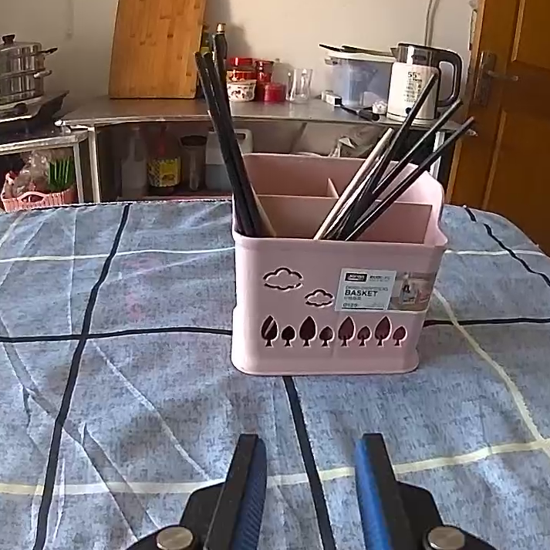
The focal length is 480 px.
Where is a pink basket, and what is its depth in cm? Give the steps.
Pixel: (322, 306)
Opposite edges: (235, 262), (435, 273)
Size in pixels = sqrt((435 - 235)^2 + (273 - 262)^2) = 200 px
Physical size ≈ 14.0 cm
Depth = focal length * physical size / size in pixels = 480 * 14.0 / 200 = 33.6 cm
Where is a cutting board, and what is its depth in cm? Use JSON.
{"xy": [159, 21], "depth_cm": 129.2}
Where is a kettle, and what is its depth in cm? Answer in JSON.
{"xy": [416, 62], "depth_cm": 118.8}
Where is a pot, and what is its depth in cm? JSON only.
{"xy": [9, 73], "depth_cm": 103.5}
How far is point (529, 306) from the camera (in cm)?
47.4
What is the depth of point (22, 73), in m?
1.063
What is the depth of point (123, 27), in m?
1.282
